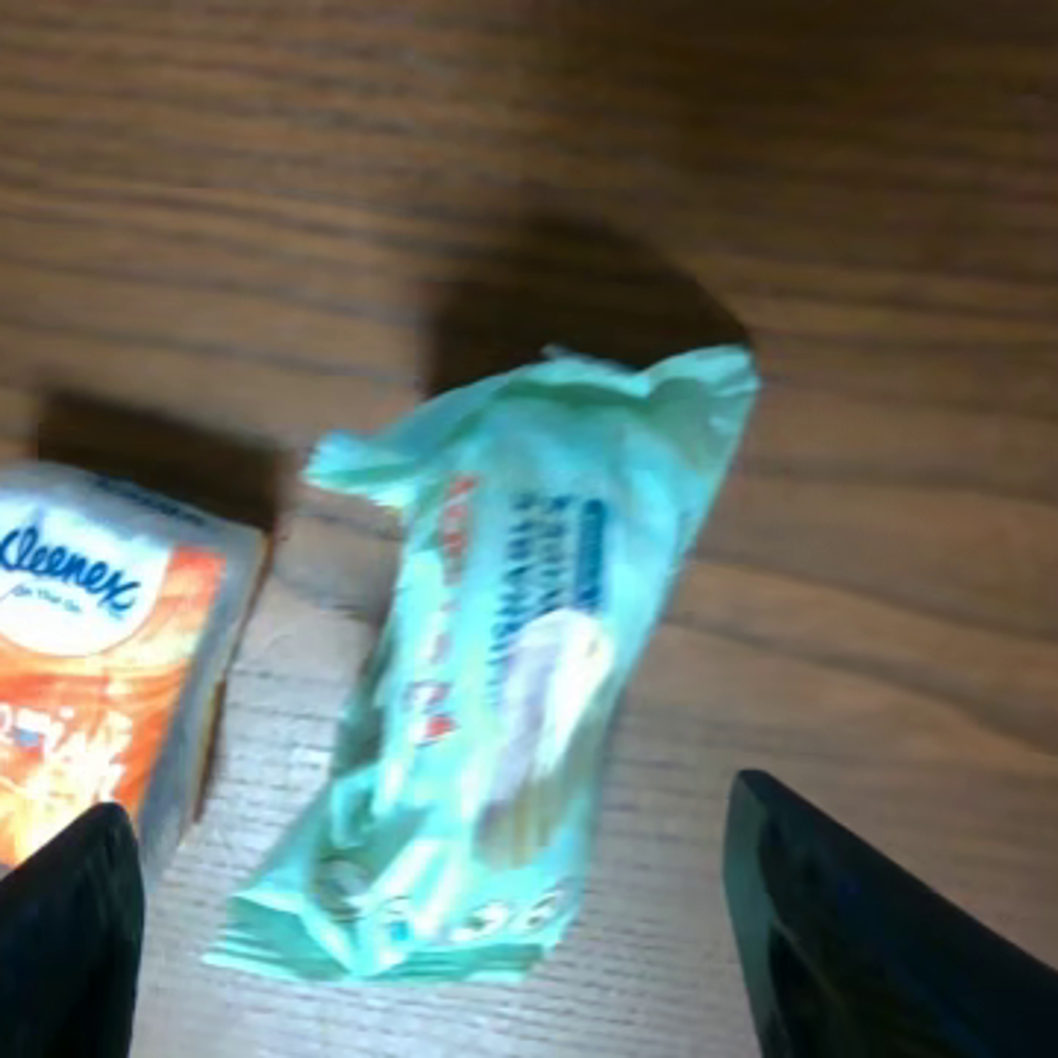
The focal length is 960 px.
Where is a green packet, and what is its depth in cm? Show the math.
Position in the image: (548, 471)
Opposite edges: (341, 978), (559, 351)
Size in pixels = sqrt((559 - 341)**2 + (978 - 351)**2) = 664 px
Physical size ~ 10.5 cm
Distance from the camera = focal length * physical size / size in pixels = 960 * 10.5 / 664 = 15.2 cm
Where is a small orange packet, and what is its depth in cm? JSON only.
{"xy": [104, 577], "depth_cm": 16.5}
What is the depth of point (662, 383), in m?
0.155
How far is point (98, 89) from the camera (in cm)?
17.8
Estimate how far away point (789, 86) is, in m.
0.163
